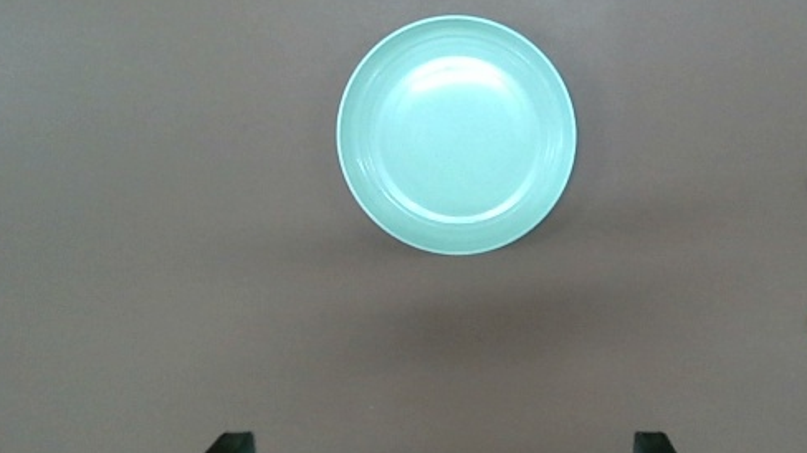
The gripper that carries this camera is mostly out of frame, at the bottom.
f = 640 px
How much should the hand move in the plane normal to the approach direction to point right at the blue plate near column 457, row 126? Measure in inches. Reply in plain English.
Shift 0.6 inches left and 3.7 inches up.
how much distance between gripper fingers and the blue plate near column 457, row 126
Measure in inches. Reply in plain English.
Roughly 15.8 inches.
